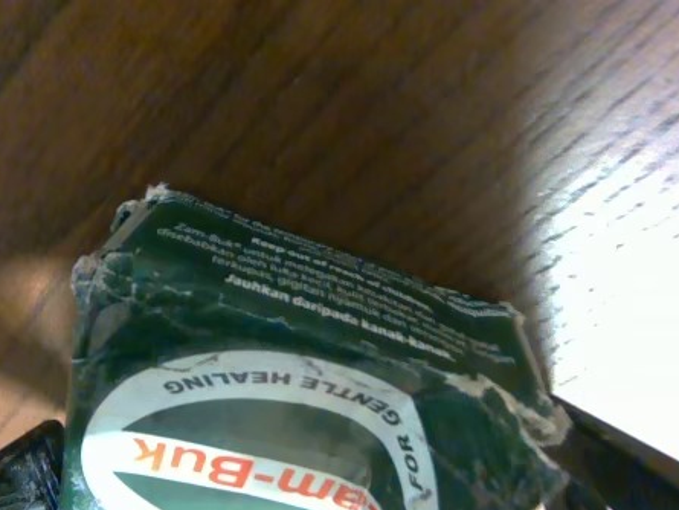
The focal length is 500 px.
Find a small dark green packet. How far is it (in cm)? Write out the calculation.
Pixel: (310, 405)
Edges: (73, 363), (541, 388)
Span in the image = sqrt((541 - 73)^2 + (388 - 363)^2) = 469 px
Physical span ≈ 6.3 cm
Depth = focal length * physical span / span in the image = 500 * 6.3 / 469 = 6.7 cm
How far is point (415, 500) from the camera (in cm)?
6.6
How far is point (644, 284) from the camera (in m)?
0.079
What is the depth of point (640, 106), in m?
0.065
